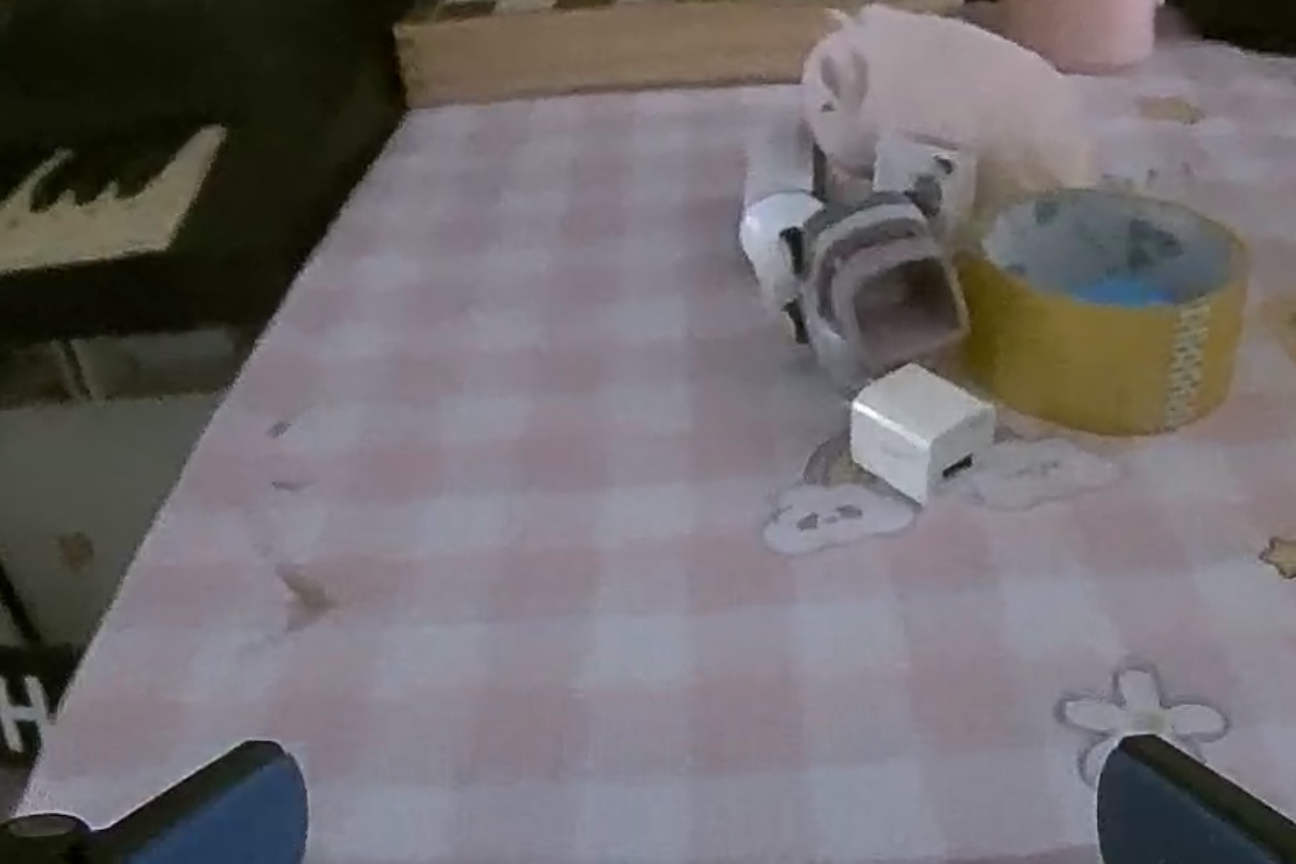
In image coordinates where y increases downward, which object has the bigger y value: the grey striped small pouch at column 879, row 291 or the white charger cube at column 919, row 429?
The white charger cube
From the camera's viewpoint, should the grey striped small pouch at column 879, row 291 be moved right or left to close the sideways gap to the yellow tape roll at column 1111, row 314?
Right
Sweeping your eyes right to left across the picture, which one do you see second, the yellow tape roll at column 1111, row 314 or the grey striped small pouch at column 879, row 291?
The grey striped small pouch
